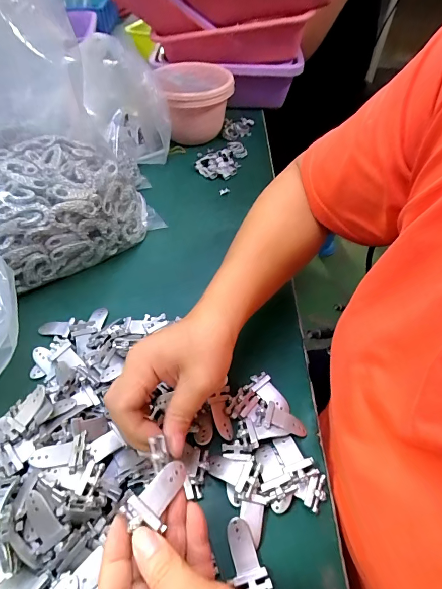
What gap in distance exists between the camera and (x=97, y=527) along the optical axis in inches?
10.12

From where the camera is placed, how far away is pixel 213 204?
0.533m

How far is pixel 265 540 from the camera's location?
260 millimetres

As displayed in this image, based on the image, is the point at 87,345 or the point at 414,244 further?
the point at 87,345

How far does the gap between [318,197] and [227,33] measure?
44.4 centimetres

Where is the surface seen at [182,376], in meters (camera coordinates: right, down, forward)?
(-0.027, 0.059, 0.254)

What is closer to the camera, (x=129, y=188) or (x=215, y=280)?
(x=215, y=280)

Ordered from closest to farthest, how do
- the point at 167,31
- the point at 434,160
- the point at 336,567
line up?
the point at 434,160, the point at 336,567, the point at 167,31

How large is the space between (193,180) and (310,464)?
0.443 metres

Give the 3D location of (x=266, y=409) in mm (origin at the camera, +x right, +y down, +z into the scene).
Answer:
(40, 101, 313)

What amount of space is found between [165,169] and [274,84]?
0.882 ft

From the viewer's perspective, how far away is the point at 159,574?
0.613 ft

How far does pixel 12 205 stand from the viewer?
0.358 m

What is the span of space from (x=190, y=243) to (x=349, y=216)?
24.7 cm

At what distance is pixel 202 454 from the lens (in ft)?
0.974

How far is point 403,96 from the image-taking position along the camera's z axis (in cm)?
22.7

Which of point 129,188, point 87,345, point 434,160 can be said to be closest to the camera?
point 434,160

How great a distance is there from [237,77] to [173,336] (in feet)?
1.806

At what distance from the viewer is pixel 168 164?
1.929 feet

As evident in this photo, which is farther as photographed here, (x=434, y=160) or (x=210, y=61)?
(x=210, y=61)

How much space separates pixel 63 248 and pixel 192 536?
30.5 centimetres

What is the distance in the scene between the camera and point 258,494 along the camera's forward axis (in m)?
0.272

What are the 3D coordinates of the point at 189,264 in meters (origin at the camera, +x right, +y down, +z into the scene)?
(-0.042, -0.040, 0.470)
